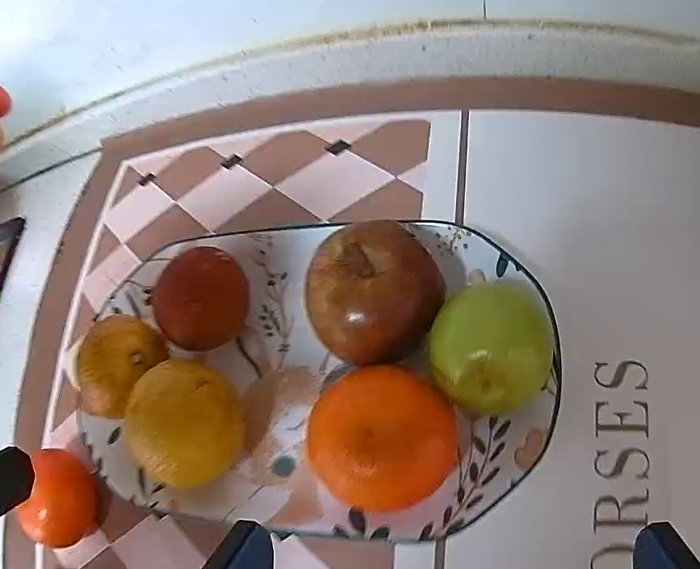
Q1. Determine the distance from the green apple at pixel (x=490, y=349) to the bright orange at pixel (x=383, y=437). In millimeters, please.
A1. 53 millimeters.

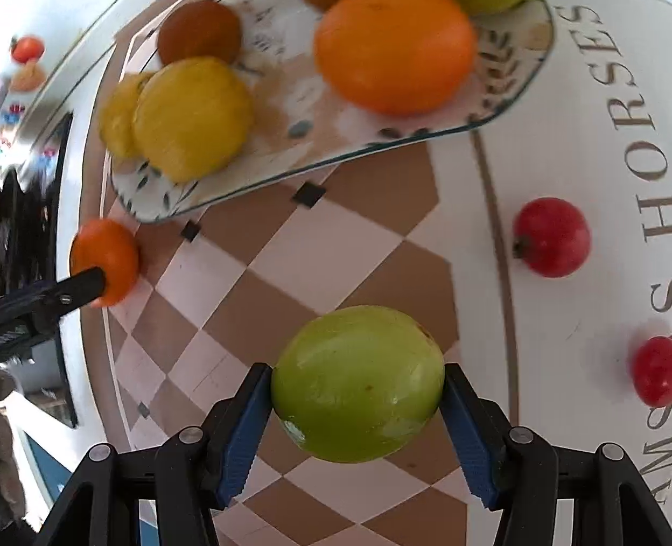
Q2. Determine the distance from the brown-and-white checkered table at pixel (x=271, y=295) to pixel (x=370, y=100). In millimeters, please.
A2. 103 millimeters.

